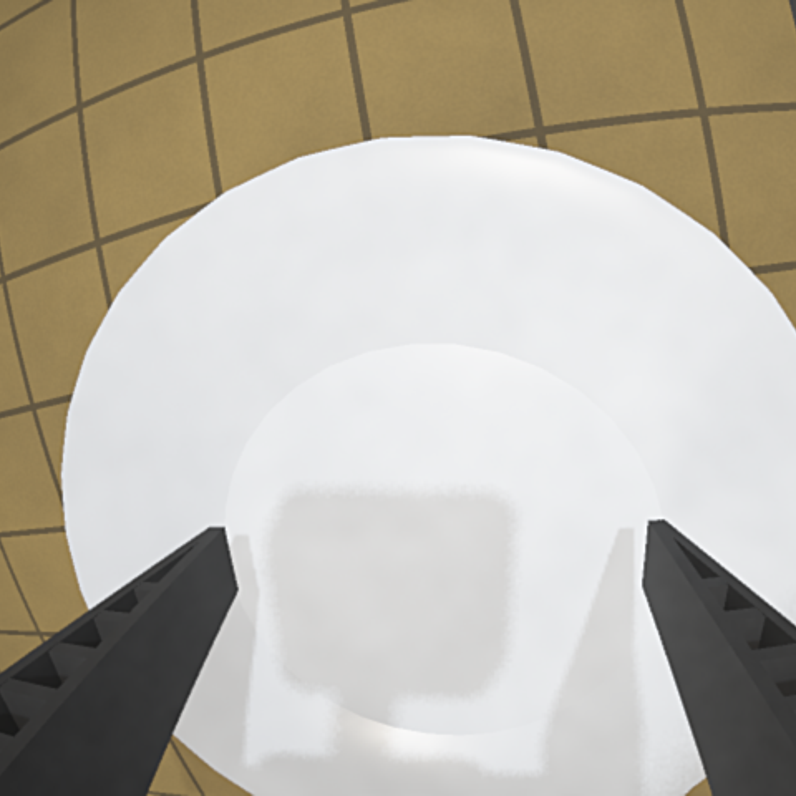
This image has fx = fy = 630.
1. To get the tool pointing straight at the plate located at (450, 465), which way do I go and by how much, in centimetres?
0.3 to the right, then 1.3 up
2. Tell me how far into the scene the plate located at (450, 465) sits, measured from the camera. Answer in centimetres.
12.6
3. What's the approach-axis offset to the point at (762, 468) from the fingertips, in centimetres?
0.6
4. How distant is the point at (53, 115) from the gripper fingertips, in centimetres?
13.3
